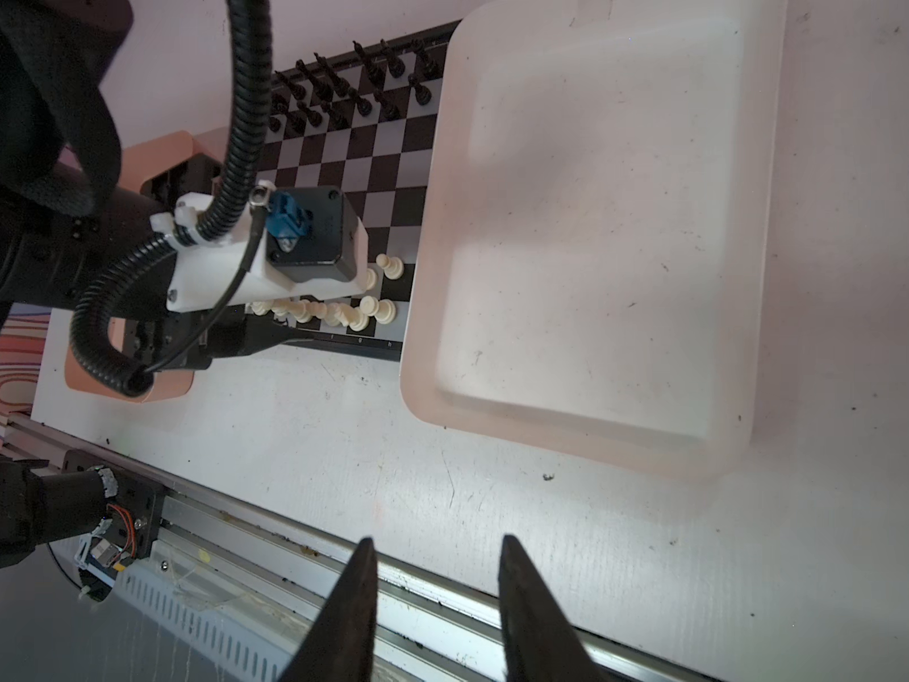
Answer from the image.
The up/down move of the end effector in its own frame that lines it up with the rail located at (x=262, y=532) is 214 mm down.
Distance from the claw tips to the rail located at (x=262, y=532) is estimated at 316 mm.
